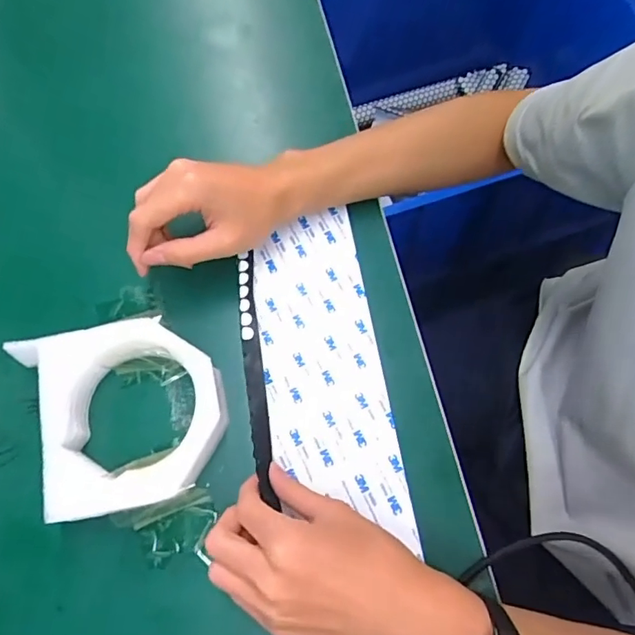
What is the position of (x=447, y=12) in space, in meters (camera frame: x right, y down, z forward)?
(0.213, -0.500, 0.852)

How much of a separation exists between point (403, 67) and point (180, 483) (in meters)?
0.871

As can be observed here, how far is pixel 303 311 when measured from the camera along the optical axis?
417mm

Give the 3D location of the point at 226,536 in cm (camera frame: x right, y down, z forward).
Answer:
(-5.4, 13.0, 31.0)

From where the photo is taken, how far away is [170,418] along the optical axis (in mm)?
388

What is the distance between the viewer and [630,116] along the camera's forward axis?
0.302 meters

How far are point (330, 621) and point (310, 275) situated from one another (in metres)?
0.247

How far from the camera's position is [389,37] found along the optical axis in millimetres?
891

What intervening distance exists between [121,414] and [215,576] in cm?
14.5

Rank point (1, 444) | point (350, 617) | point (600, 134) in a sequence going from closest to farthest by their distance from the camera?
point (350, 617) → point (600, 134) → point (1, 444)

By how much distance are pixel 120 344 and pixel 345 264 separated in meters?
0.184

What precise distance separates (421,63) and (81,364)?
845 mm

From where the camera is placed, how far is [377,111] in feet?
3.101

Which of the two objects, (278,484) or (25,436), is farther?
(25,436)

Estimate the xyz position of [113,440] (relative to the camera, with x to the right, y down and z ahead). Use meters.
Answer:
(-0.149, 0.090, 0.384)

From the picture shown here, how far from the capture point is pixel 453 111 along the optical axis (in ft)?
1.422

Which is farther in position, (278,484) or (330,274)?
(330,274)

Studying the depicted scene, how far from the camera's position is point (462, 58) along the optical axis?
94.8cm

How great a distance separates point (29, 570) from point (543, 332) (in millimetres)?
469

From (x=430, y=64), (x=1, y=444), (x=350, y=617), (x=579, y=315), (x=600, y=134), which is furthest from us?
(x=430, y=64)

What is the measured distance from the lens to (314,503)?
32.4 cm

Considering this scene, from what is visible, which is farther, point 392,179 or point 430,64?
point 430,64

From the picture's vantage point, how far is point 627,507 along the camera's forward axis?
15.69 inches
